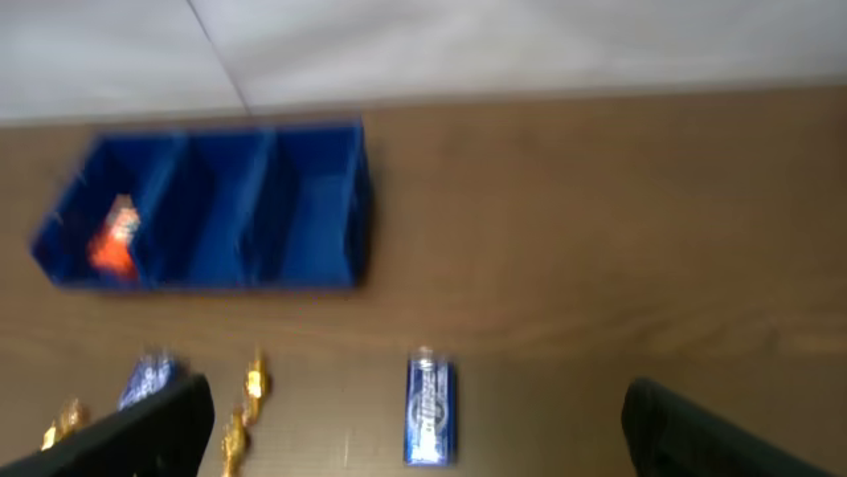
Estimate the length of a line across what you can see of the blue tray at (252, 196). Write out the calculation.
Physical size ≈ 29.9 cm
Edges: (54, 208), (369, 205)
Apparent size = √((369 - 54)² + (208 - 205)²) = 315 px
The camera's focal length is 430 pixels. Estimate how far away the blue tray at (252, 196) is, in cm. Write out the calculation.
Depth = focal length × physical size / apparent size = 430 × 29.9 / 315 = 40.8 cm
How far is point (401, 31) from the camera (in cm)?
47.9
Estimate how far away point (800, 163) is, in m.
0.474
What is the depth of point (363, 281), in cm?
43.5
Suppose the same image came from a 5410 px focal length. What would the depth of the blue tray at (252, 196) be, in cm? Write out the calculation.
Depth = focal length × physical size / apparent size = 5410 × 29.9 / 315 = 513.5 cm
